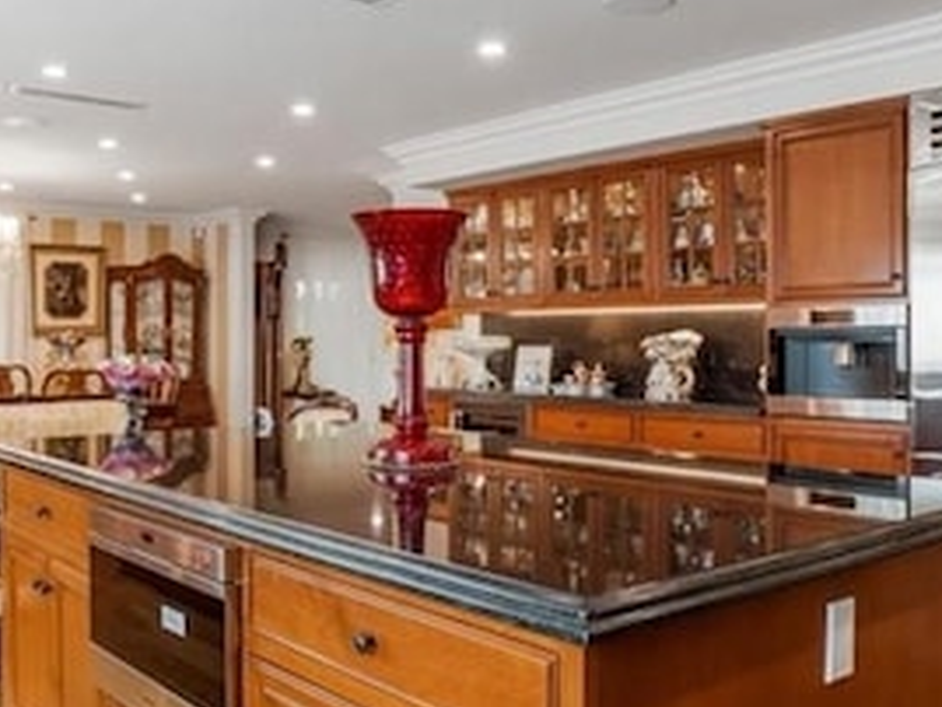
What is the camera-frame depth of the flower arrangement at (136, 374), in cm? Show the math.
Edge pixels: (97, 368), (184, 380)
Actual size across the view ~ 25.3 cm
Size in the image = sqrt((184 - 97)**2 + (380 - 368)**2) = 88 px
Focal length ~ 1060 px
Distance = focal length * actual size / size in the image = 1060 * 25.3 / 88 = 304.8 cm
